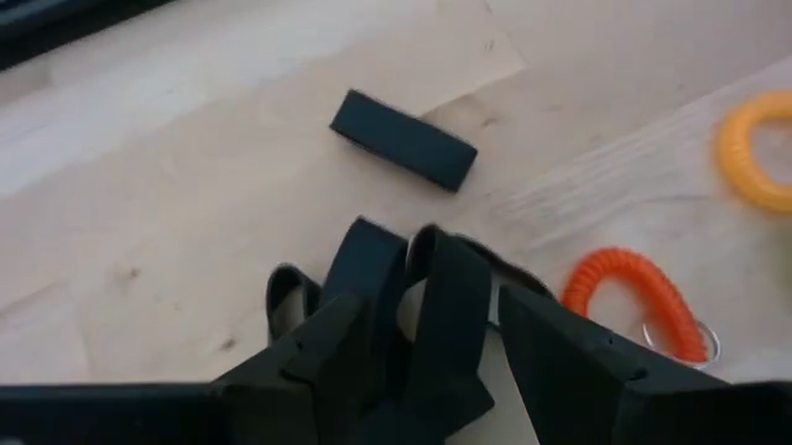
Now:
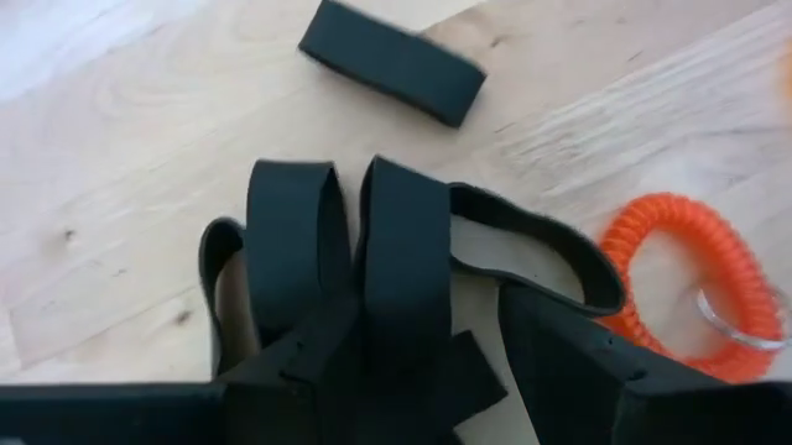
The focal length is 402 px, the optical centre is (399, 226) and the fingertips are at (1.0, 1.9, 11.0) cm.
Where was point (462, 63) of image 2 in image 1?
[460, 143]
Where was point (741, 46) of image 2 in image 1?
[681, 130]
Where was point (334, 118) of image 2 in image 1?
[356, 182]
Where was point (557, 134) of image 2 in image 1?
[534, 198]
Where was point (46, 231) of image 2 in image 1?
[115, 271]
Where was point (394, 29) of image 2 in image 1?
[405, 115]
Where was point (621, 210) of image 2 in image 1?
[581, 260]
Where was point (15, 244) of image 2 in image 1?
[88, 280]
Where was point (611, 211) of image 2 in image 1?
[575, 261]
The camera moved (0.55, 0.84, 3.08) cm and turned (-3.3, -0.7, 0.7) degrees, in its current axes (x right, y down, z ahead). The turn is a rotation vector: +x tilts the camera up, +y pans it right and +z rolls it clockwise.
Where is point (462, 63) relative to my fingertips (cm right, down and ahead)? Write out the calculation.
In image 1: (460, 143)
Lens distortion: small
Corrected for the turn = (460, 143) rotated by (3.3, 0.7, -0.7) degrees = (465, 118)
Shift in y = 118 − 63 = 55 px
Pixels from centre = 118 − 226 = -108 px
Depth = (focal length × move down − pixels from centre × move ahead) ÷ shift = (402 × 0.84 − (-108) × 3.08) ÷ 55 = (337.68 − (-332.64)) ÷ 55 = 670.32 ÷ 55 = 12.2 cm
Right of the camera = (x − centre x) × depth ÷ focal length = (462 − 399) × 12.2 ÷ 402 = 1.9 cm
Down from the camera = (y − centre y) × depth ÷ focal length = (63 − 226) × 12.2 ÷ 402 = -4.9 cm
Offset = (right, down, depth) − fingertips = (1.9, -4.9, 12.2) − (1.0, 1.9, 11.0) = (0.9, -6.8, 1.2) cm
Would the fingertips close on that exact spot? no
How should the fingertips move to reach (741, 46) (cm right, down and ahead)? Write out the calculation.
In image 1: (681, 130)
Lens distortion: small
Corrected for the turn = (681, 130) rotated by (3.3, 0.7, -0.7) degrees = (692, 101)
Shift in y = 101 − 46 = 55 px
Pixels from centre = 101 − 226 = -125 px
Depth = (focal length × move down − pixels from centre × move ahead) ÷ shift = (402 × 0.84 − (-125) × 3.08) ÷ 55 = (337.68 − (-385)) ÷ 55 = 722.68 ÷ 55 = 13.1 cm
Right of the camera ≈ 11.3 cm
Down from the camera ≈ -6.0 cm
Offset = (right, down, depth) − fingertips = (11.3, -6.0, 13.1) − (1.0, 1.9, 11.0) = (10.3, -7.9, 2.1) cm
Would the fingertips close on that exact spot? no
